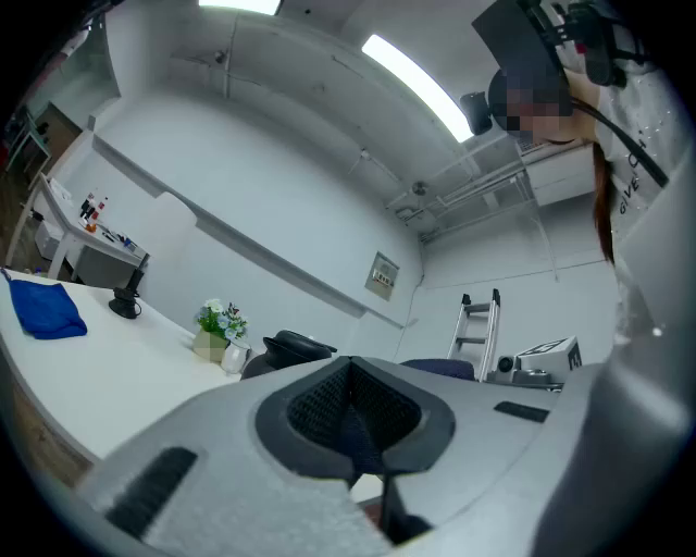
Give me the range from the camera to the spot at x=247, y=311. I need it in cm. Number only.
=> 147.6
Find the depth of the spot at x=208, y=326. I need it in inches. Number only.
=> 16.4
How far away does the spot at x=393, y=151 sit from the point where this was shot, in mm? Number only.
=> 1825
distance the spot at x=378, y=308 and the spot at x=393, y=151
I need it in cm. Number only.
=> 211.4
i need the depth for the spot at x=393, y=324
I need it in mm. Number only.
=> 2273
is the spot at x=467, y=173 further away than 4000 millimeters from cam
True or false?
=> False
